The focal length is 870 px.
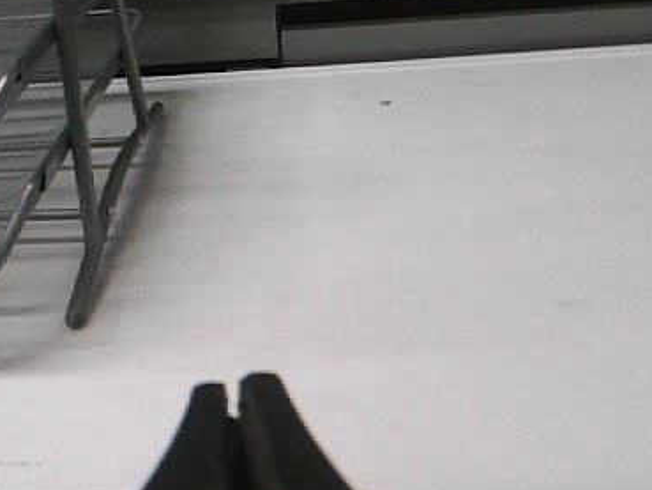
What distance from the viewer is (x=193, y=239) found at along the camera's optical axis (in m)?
0.500

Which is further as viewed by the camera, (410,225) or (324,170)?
(324,170)

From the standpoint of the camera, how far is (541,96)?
0.647 m

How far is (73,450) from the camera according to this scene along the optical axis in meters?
0.360

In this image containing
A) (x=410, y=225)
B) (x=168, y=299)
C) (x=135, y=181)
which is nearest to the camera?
(x=168, y=299)

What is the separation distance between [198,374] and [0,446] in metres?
0.091

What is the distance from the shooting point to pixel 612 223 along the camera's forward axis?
19.66 inches

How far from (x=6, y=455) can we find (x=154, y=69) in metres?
0.435

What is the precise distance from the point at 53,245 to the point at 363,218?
182mm

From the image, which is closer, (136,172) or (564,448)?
(564,448)

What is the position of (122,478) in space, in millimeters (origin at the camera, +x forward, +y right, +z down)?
(347, -81, 93)

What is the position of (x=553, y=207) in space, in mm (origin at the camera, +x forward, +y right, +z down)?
(515, 128, -22)

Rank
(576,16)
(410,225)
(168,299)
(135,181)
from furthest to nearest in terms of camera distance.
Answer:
(576,16) > (135,181) > (410,225) > (168,299)

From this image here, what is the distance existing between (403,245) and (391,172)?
87 millimetres

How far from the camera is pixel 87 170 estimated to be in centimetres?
45.4

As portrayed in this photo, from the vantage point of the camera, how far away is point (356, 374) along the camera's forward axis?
0.397 m

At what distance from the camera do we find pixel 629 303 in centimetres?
43.7

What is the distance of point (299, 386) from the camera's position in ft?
1.281

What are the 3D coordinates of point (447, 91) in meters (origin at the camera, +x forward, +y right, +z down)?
(0.665, 0.091, -0.116)

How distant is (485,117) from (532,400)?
11.32 inches

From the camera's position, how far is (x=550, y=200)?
1.715 feet

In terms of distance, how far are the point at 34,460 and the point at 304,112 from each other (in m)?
0.362

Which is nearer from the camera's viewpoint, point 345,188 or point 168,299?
point 168,299
